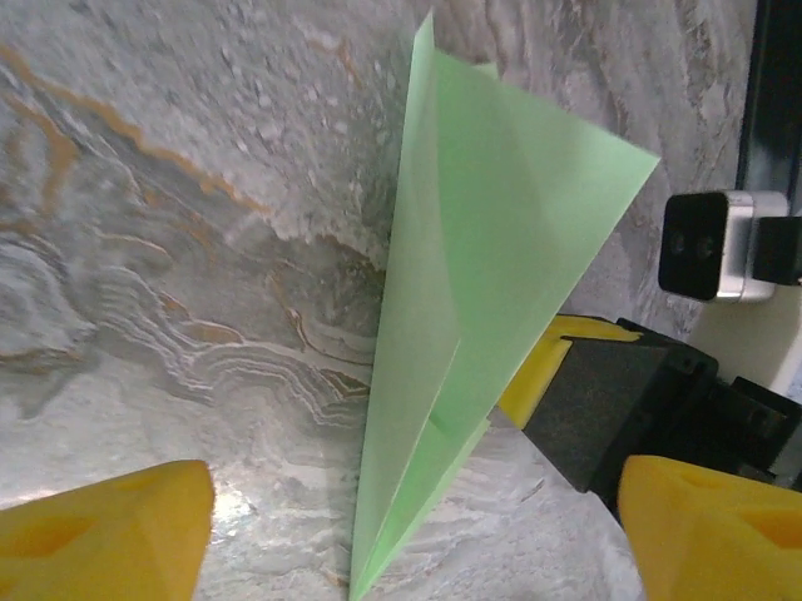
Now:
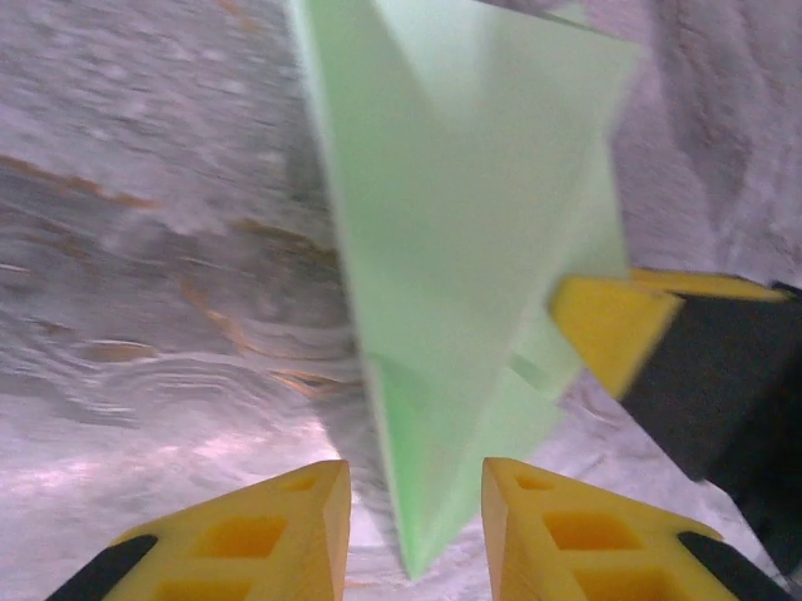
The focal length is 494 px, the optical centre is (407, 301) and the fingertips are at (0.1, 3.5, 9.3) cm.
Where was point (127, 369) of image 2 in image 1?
[217, 351]
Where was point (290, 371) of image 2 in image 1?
[335, 370]
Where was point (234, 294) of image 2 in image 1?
[308, 297]
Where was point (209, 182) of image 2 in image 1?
[310, 199]
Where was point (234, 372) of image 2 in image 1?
[296, 366]
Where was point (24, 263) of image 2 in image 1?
[165, 244]
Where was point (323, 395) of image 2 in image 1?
[355, 396]
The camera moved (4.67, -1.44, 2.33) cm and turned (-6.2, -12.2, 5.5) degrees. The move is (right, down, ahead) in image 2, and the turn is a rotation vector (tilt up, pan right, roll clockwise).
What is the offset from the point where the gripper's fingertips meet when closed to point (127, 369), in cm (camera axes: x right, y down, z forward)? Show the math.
Match in image 1: (217, 351)
Lens distortion: small
Without the rotation = (217, 351) rotated by (6.2, 12.2, -5.5) degrees = (334, 308)
Disparity in x = 334 - 127 = 207 px
Pixels from centre = 334 - 407 = -73 px
Depth = (focal length * move right - pixels from centre * move ahead) / disparity = (494 * 4.67 - (-73) * 2.33) / 207 = (2306.98 - (-170.09)) / 207 = 2477.07 / 207 = 12.0 cm
Right of the camera = (x - centre x) * depth / focal length = (127 - 407) * 12.0 / 494 = -6.8 cm
Down from the camera = (y - centre y) * depth / focal length = (369 - 301) * 12.0 / 494 = 1.7 cm
From the fingertips = (right, down, depth) - fingertips = (-6.8, 1.7, 12.0) - (0.1, 3.5, 9.3) = (-6.9, -1.8, 2.7) cm
If I closed now, would that point be between the fingertips? no
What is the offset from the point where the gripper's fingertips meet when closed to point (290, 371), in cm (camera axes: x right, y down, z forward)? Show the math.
Match in image 1: (335, 370)
Lens distortion: small
Without the rotation = (335, 370) rotated by (6.2, 12.2, -5.5) degrees = (445, 317)
Disparity in x = 445 - 290 = 155 px
Pixels from centre = 445 - 407 = 38 px
Depth = (focal length * move right - pixels from centre * move ahead) / disparity = (494 * 4.67 - 38 * 2.33) / 155 = (2306.98 - 88.54) / 155 = 2218.44 / 155 = 14.3 cm
Right of the camera = (x - centre x) * depth / focal length = (290 - 407) * 14.3 / 494 = -3.4 cm
Down from the camera = (y - centre y) * depth / focal length = (371 - 301) * 14.3 / 494 = 2.0 cm
From the fingertips = (right, down, depth) - fingertips = (-3.4, 2.0, 14.3) - (0.1, 3.5, 9.3) = (-3.5, -1.5, 5.0) cm
If I closed now, would that point be between the fingertips? no
